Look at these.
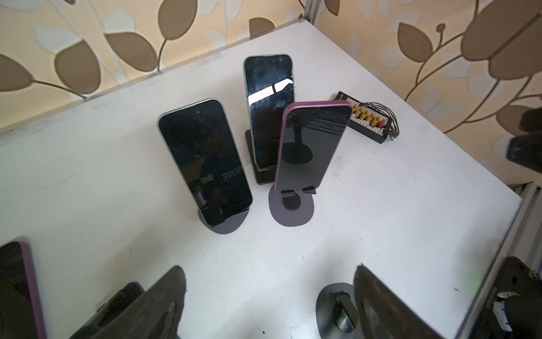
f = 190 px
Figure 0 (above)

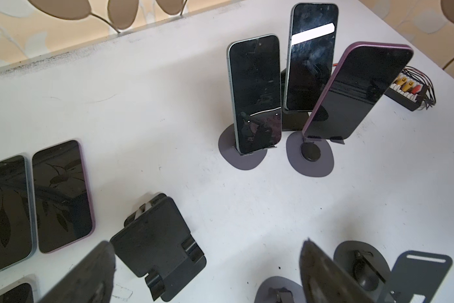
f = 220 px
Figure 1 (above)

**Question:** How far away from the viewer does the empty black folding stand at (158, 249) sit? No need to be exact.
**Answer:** Approx. 23 centimeters.

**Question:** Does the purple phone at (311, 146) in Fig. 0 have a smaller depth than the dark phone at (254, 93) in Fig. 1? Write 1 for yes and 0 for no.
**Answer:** 1

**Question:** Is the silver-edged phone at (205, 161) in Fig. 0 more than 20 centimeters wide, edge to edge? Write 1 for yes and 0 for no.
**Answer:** 0

